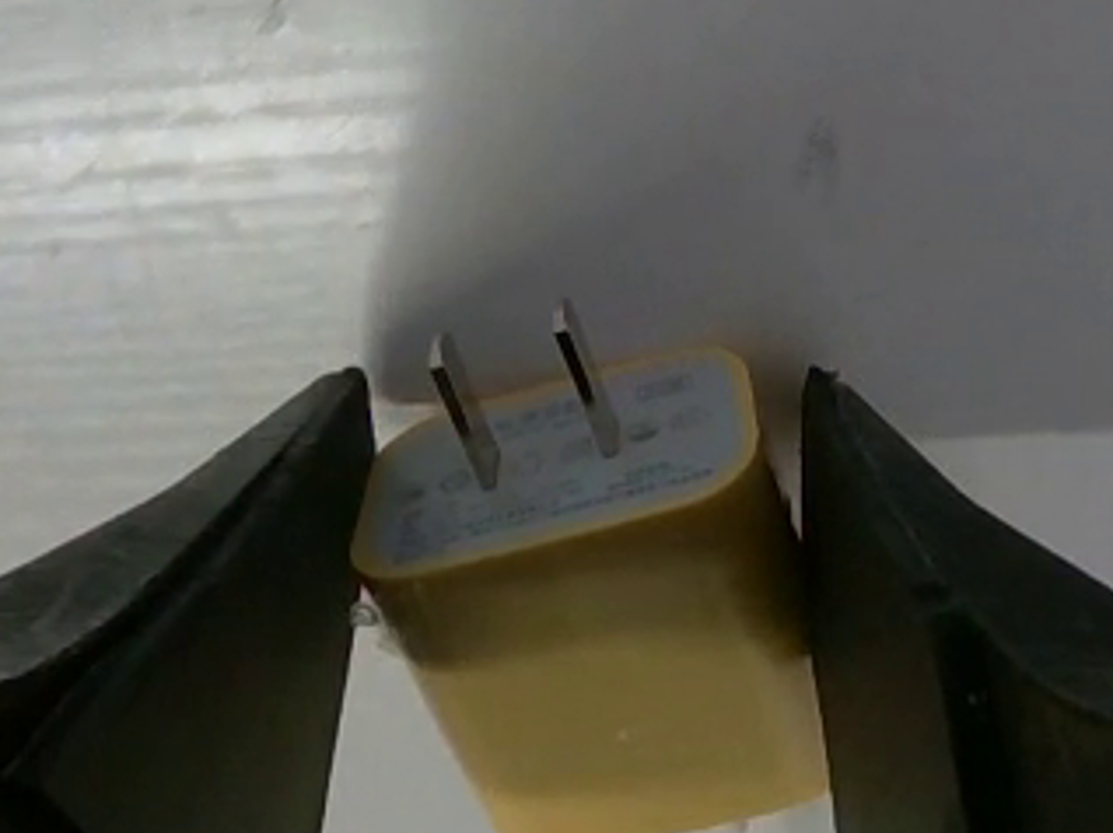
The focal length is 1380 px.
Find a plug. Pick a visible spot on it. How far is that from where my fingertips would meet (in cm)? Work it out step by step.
Where the fingertips would meet: pixel (583, 405), depth: about 14.9 cm
Plug: pixel (579, 554), depth: about 12.0 cm
Forward = object depth - fingertip depth = 12.0 - 14.9 = -2.9 cm
Right of the fingertips: about 0.1 cm
Down from the fingertips: about 1.0 cm
Total distance = sqrt(forward^2 + right^2 + down^2) = sqrt((-2.9)^2 + 0.1^2 + 1.0^2) = 3.1 cm
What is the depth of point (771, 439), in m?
0.150
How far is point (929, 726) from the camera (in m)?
0.075
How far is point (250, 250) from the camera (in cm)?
14.2
